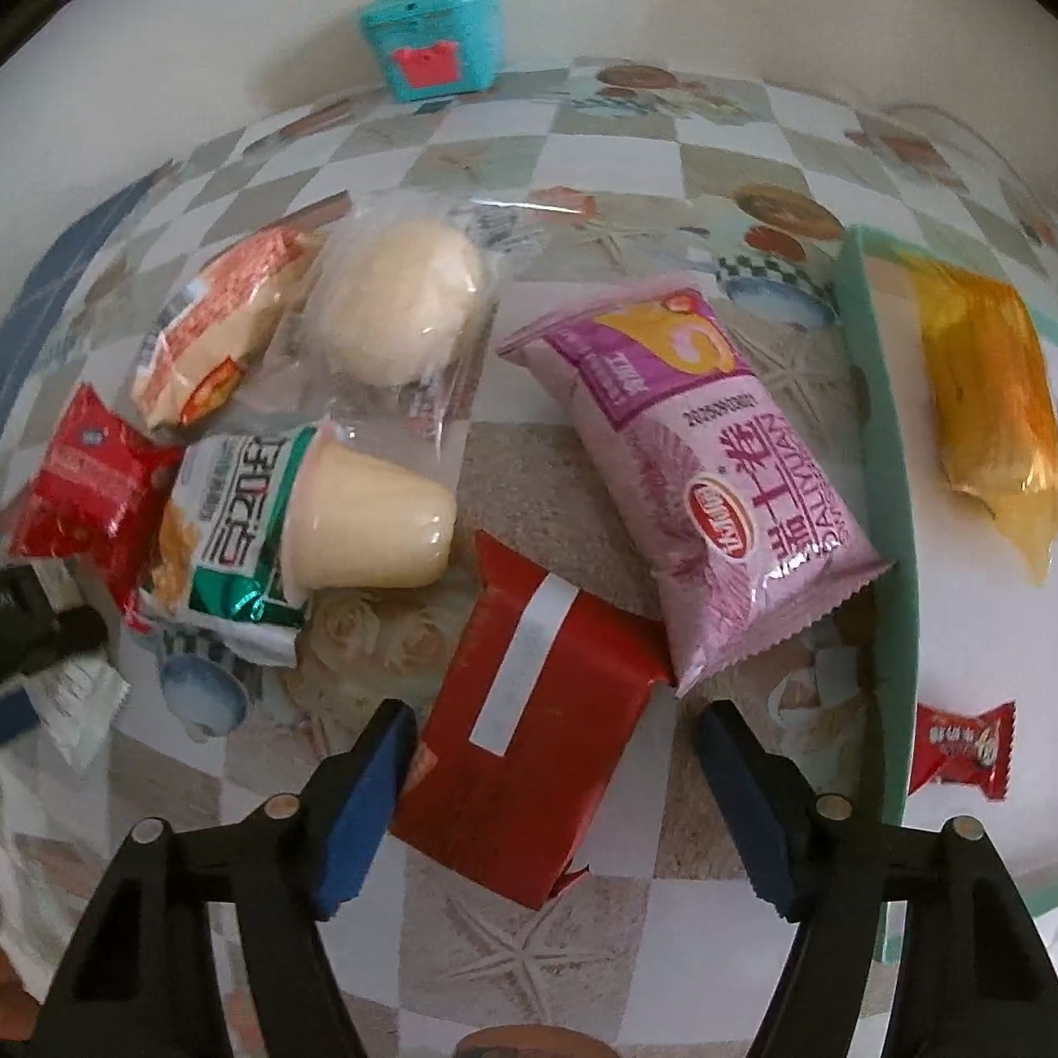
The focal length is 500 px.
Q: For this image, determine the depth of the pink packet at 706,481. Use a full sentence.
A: The depth of the pink packet at 706,481 is 9.9 centimeters.
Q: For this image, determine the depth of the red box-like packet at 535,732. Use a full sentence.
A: The depth of the red box-like packet at 535,732 is 9.8 centimeters.
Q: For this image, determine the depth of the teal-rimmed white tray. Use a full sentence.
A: The depth of the teal-rimmed white tray is 12.0 centimeters.
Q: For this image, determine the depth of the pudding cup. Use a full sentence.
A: The depth of the pudding cup is 10.6 centimeters.
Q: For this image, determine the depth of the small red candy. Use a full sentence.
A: The depth of the small red candy is 9.7 centimeters.
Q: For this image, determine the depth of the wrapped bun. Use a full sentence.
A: The depth of the wrapped bun is 11.6 centimeters.
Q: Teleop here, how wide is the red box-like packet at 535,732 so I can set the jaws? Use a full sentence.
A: The red box-like packet at 535,732 measures 4.0 centimeters across.
